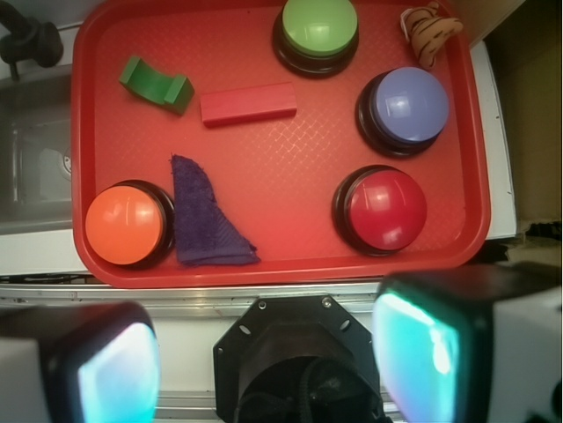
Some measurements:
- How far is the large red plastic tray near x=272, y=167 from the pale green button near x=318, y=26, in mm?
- Roughly 135 mm
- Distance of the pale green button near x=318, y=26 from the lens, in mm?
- Roughly 256 mm
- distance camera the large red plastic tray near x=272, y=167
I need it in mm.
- Roughly 286 mm
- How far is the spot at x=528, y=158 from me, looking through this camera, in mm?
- Roughly 278 mm
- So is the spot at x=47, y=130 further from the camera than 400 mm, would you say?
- No
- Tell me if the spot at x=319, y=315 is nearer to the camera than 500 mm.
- Yes
